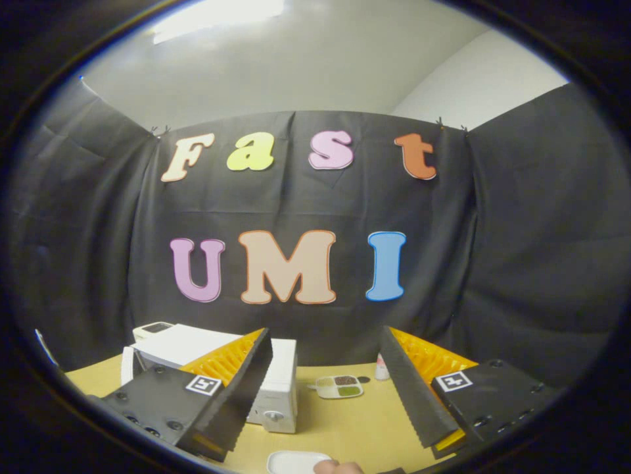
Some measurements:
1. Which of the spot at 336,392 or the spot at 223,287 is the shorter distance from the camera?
spot at 336,392
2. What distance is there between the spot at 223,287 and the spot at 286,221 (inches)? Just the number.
15.7
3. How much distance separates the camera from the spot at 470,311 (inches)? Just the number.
27.6
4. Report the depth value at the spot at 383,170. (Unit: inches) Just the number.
32.4
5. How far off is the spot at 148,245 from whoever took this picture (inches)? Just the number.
30.7
